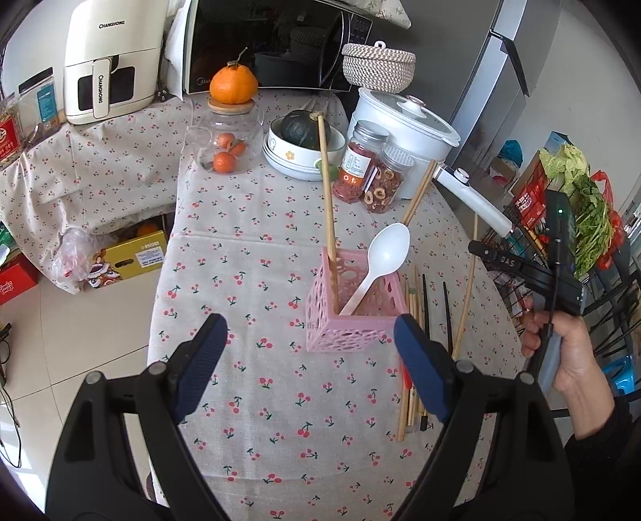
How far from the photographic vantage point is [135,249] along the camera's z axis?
500 mm

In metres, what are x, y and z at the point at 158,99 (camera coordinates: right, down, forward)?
(-0.338, -0.341, 0.397)

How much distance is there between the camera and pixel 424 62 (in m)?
0.511

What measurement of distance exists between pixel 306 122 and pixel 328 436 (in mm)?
471

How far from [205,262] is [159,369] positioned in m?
0.248

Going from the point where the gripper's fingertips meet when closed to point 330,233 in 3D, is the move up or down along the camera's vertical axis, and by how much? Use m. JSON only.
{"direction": "up", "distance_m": 0.052}

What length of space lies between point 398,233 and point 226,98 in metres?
0.332

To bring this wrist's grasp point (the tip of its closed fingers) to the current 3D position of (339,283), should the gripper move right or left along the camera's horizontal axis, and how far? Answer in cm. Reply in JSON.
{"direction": "right", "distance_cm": 3.3}

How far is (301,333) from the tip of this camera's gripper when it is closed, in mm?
157

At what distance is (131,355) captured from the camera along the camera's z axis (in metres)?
0.445

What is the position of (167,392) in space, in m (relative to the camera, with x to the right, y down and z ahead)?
(-0.046, 0.045, 0.060)

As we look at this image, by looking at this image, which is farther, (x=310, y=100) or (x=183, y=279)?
(x=310, y=100)

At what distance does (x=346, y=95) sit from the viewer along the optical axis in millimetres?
657

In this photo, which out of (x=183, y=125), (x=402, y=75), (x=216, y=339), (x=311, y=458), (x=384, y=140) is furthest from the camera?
(x=183, y=125)

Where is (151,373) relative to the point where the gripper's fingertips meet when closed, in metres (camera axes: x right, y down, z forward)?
(-0.054, 0.007, -0.067)

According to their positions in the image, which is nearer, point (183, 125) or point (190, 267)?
point (190, 267)

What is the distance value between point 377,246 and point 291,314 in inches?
5.30

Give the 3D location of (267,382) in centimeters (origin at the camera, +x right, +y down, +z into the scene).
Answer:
(-4.4, 13.6, 23.0)

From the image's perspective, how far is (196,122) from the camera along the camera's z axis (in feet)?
1.485

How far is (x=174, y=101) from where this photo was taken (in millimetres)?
407

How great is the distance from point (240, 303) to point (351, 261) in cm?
13.9

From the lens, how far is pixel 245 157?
46.4cm

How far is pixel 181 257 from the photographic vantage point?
294mm

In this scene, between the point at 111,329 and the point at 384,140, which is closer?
the point at 384,140

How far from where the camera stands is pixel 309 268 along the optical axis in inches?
13.23

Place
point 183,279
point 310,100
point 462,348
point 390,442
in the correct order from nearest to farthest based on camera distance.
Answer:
point 390,442 → point 183,279 → point 462,348 → point 310,100

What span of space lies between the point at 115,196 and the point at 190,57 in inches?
13.16
